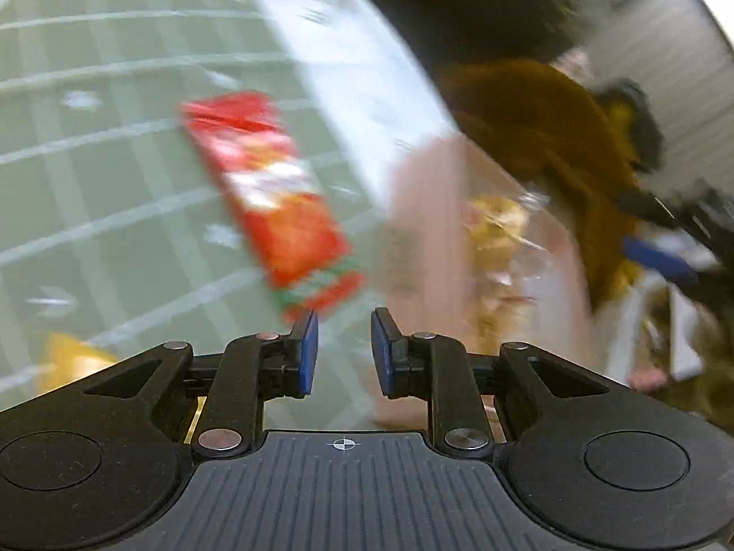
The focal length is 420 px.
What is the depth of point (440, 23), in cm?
190.9
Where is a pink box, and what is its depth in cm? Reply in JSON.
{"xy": [426, 233], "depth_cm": 26.5}
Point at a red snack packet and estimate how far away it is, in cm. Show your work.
Pixel: (280, 200)
Edges: (220, 97), (332, 308)
Size in the image = √((332 − 220)² + (308 − 97)²) = 239 px
Physical size ≈ 13.8 cm
Distance = focal length × physical size / size in the image = 420 × 13.8 / 239 = 24.3 cm
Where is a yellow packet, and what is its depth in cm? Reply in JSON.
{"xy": [67, 359], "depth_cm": 13.2}
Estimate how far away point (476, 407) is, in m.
0.07
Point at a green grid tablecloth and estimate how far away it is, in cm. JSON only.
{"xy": [34, 160], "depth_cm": 15.4}
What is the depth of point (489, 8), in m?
1.71
